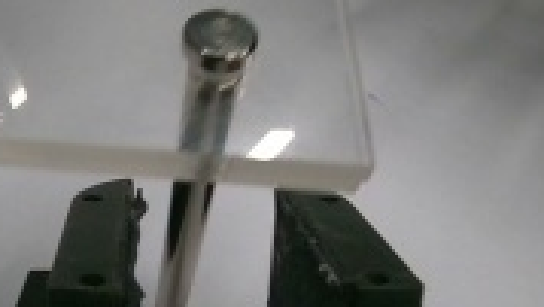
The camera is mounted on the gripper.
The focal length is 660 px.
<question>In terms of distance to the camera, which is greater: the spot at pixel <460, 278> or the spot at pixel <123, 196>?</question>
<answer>The spot at pixel <460, 278></answer>
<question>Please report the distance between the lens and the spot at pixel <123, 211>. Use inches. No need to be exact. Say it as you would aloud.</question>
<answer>Three inches</answer>
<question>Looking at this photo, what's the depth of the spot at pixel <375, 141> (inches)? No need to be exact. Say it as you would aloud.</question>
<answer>Seven inches</answer>
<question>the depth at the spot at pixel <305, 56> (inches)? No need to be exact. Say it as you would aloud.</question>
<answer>Eight inches</answer>
